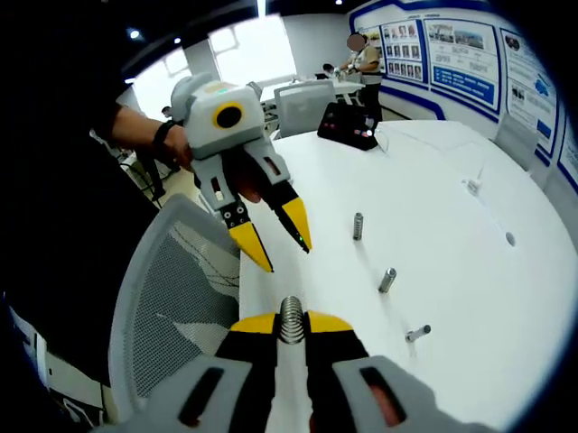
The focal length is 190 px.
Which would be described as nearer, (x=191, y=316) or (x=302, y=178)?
(x=191, y=316)

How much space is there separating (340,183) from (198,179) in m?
0.347

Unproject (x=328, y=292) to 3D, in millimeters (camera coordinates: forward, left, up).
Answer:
(269, -54, -104)

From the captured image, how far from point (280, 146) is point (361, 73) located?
2.042 metres

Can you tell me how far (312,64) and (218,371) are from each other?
4.792 metres

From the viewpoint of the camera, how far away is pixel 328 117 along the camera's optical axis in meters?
0.608

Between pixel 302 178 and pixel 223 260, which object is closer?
pixel 223 260

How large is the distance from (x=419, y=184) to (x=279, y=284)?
0.393 metres

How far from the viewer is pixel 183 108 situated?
0.414 feet

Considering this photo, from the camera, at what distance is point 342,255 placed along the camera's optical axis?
30.7 centimetres

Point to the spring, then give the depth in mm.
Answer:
(291, 317), 110 mm

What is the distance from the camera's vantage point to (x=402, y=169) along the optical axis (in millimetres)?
434

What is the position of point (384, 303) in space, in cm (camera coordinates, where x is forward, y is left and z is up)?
(23.5, -13.3, -11.6)

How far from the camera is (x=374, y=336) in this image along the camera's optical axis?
20.8 cm

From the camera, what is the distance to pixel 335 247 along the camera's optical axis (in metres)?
0.322

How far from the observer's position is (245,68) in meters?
3.038

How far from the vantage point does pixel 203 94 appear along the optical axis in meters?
0.118

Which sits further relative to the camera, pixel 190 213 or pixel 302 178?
pixel 302 178
